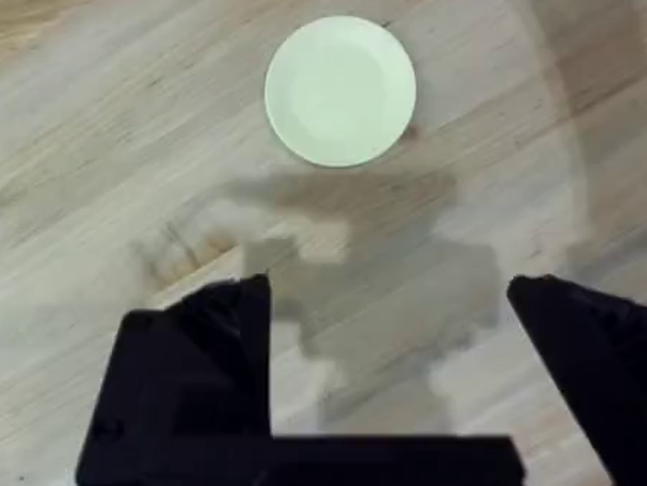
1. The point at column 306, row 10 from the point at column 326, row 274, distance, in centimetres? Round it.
About 21 centimetres, straight-line.
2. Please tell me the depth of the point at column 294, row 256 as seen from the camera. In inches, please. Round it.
16 inches, roughly.
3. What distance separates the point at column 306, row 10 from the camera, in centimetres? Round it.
The depth is 42 centimetres.
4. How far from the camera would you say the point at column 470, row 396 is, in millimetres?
Roughly 421 millimetres.
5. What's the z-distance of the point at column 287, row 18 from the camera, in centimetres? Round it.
I'd estimate 42 centimetres.
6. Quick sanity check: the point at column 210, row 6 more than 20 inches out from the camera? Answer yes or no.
no
